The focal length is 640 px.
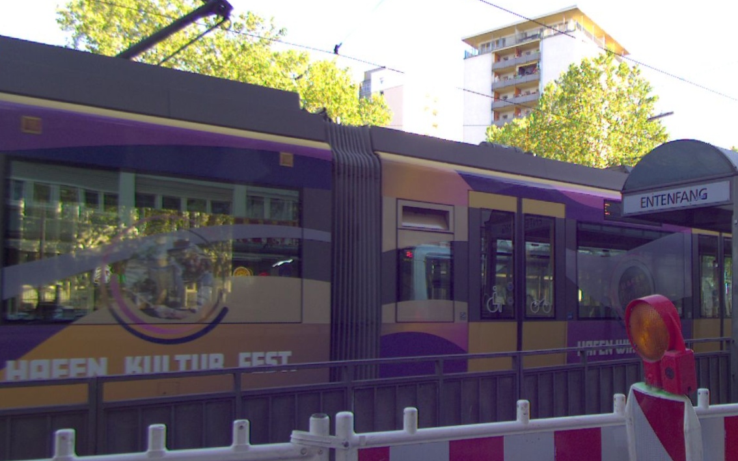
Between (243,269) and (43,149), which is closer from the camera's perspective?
(43,149)

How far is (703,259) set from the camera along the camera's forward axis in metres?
9.93

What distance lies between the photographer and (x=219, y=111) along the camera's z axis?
641 cm

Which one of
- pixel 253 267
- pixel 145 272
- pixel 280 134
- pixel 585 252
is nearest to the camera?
pixel 145 272

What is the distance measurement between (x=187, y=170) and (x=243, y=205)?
0.52 metres

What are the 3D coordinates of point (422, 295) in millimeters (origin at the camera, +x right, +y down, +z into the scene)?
(595, 679, 6956)

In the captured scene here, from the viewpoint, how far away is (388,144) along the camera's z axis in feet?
23.3

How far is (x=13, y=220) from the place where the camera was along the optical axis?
535 centimetres

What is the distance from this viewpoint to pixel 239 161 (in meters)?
6.16

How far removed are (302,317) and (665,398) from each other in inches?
140

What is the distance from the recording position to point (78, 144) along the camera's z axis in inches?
223

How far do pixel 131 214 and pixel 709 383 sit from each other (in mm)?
5549

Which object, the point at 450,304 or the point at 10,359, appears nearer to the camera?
the point at 10,359

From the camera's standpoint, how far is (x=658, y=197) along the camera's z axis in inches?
279

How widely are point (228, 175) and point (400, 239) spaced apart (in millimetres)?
1914

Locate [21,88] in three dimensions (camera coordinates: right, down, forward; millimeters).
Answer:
(-2716, -1061, 5709)

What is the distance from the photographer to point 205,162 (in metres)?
6.06

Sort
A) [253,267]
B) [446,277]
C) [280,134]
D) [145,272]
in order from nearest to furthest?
1. [145,272]
2. [253,267]
3. [280,134]
4. [446,277]

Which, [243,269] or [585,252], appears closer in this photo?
[243,269]

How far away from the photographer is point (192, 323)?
5.88 meters

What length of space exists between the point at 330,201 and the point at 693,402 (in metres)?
4.07

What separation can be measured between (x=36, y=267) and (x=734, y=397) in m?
6.44

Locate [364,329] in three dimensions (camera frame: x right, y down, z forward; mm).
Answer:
(-40, 975, 6592)
